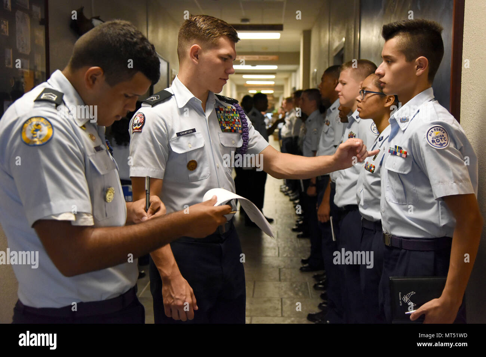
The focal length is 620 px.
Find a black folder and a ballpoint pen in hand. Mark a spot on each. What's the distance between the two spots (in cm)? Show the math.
Black folder: pixel (412, 295), depth ≈ 216.3 cm
Ballpoint pen in hand: pixel (147, 193), depth ≈ 216.6 cm
Difference in the image plane ≈ 98.9 cm
Depth difference = 216.6 − 216.3 = 0.3 cm
Straight-line distance = √(difference in the image plane² + depth difference²) = √(98.9² + 0.3²) = 98.9 cm
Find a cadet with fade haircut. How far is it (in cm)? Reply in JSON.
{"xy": [205, 170], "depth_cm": 236.1}
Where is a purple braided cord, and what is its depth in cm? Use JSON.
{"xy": [244, 127], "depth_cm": 252.7}
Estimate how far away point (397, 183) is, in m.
2.31
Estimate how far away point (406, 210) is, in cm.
229.0
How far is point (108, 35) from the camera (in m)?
1.83
